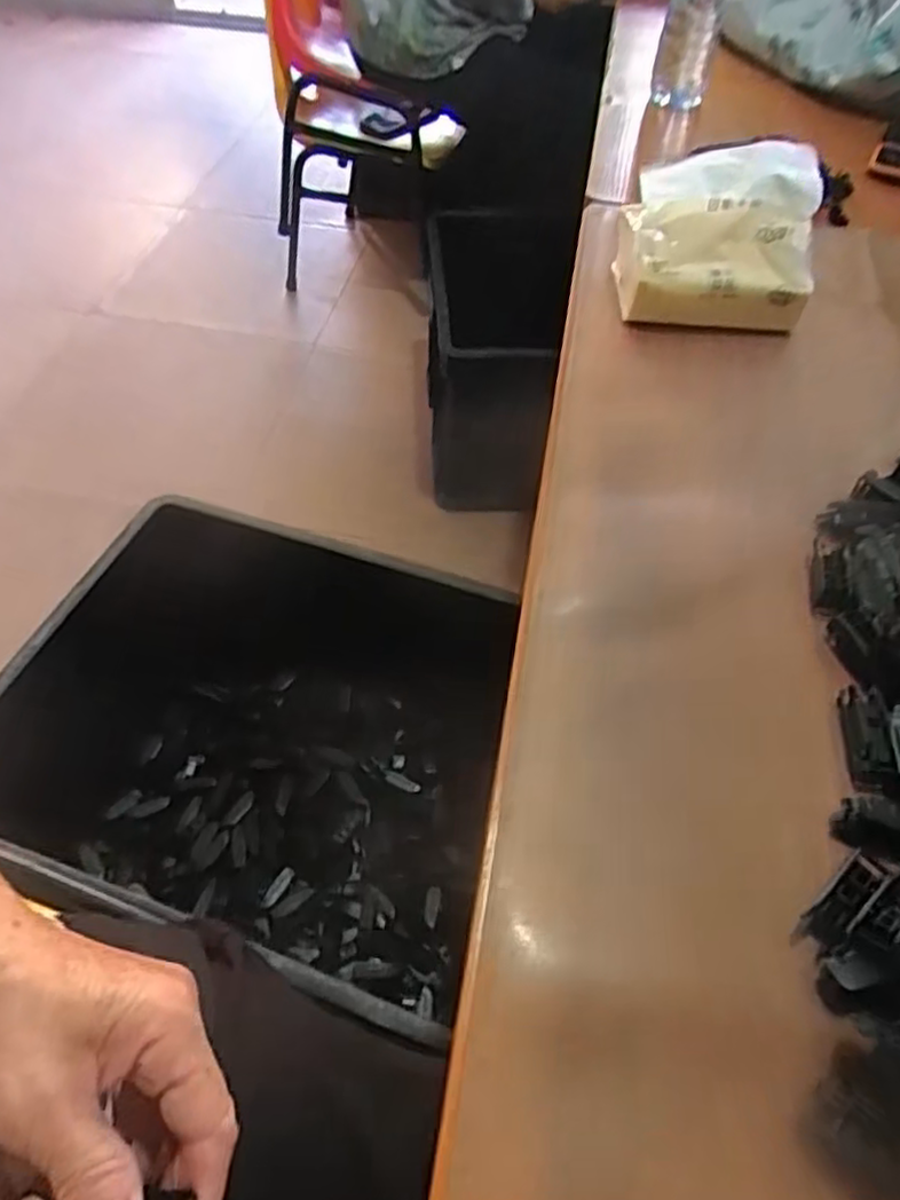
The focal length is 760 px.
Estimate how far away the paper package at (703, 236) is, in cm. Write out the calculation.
Edges: (617, 234), (812, 234)
Physical size ≈ 15.1 cm
Size in the image = 812 − 617 = 195 px
Distance from the camera = focal length × physical size / size in the image = 760 × 15.1 / 195 = 58.9 cm
